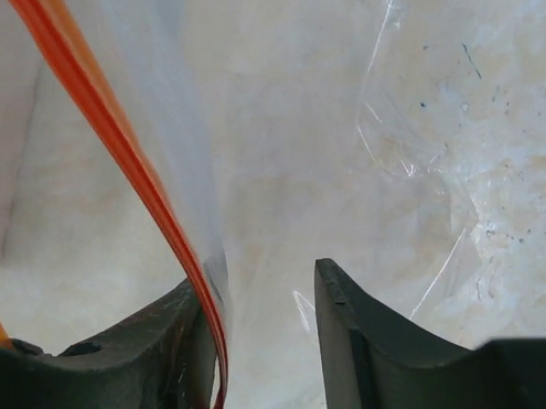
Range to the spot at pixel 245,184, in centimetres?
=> 30.0 cm.
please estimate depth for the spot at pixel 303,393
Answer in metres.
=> 0.311 m.
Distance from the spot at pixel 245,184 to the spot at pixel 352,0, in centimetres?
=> 13.8 cm.
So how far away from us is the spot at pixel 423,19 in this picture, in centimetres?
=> 26.9 cm.
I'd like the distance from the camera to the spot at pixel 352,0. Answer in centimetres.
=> 27.5 cm.
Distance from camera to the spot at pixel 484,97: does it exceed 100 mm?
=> Yes.
